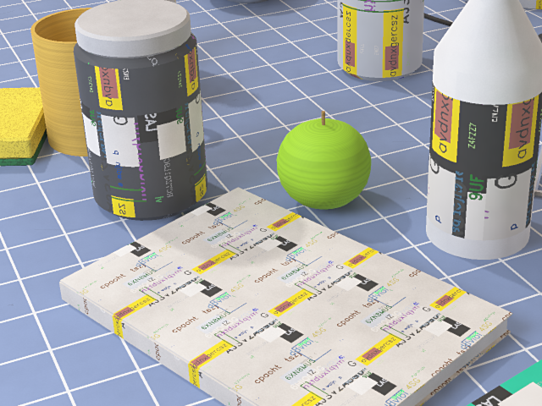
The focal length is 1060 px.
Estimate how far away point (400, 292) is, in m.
0.641
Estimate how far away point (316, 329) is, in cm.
61.2
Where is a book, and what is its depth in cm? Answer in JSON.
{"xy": [284, 310], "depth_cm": 62.9}
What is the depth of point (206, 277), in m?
0.662
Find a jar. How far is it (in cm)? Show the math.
Location: (141, 107)
Opposite edges: (82, 114), (200, 105)
Size in the image = √((200 − 82)² + (114 − 105)²) = 118 px
Physical size ≈ 8.1 cm
Depth = focal length × physical size ÷ size in the image = 1060 × 8.1 ÷ 118 = 72.8 cm
